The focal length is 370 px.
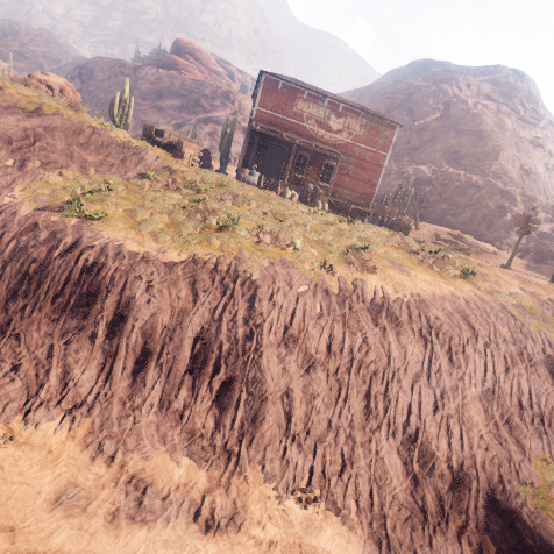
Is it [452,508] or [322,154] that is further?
[322,154]

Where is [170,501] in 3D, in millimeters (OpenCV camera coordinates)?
(-2461, 5223, 8416)

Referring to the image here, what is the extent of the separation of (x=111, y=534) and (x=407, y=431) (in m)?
7.93

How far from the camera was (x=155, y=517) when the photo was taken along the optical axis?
795 cm

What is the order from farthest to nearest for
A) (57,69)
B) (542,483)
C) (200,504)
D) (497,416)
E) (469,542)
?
(57,69), (497,416), (542,483), (469,542), (200,504)

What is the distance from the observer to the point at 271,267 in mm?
12616

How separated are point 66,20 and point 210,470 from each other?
103258mm

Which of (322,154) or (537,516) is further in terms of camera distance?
(322,154)

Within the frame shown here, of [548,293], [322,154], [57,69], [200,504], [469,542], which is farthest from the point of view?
[57,69]

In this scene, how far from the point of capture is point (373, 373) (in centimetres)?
1111

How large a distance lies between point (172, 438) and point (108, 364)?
9.05 ft

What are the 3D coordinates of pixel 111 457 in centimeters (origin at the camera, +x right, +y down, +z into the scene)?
(-409, 450, 907)

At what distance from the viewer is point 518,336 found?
43.4 ft

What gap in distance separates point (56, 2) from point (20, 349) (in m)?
103

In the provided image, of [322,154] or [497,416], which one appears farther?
[322,154]

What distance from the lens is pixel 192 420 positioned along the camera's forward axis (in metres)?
10.3

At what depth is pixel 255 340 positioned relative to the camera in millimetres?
10964

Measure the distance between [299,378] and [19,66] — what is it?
78.7 meters

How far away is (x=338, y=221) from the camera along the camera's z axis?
729 inches

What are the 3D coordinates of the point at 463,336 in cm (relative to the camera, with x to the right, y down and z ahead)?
(643, 209, 1250)

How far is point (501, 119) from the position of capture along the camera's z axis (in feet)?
173

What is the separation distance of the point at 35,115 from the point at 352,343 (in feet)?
53.7

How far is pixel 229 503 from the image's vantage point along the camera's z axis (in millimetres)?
8742
